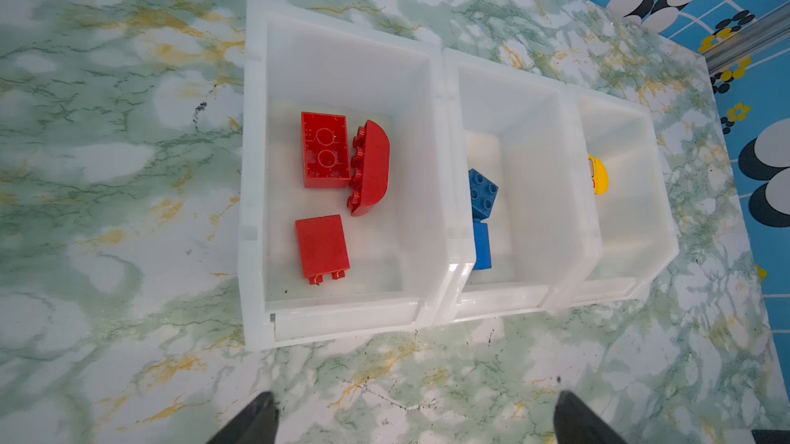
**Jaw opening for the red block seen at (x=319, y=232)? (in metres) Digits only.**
0.031

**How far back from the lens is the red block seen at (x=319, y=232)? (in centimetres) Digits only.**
22.0

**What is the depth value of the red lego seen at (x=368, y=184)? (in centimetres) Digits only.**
22.4

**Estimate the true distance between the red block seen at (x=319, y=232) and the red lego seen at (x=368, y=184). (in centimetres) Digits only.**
4.8

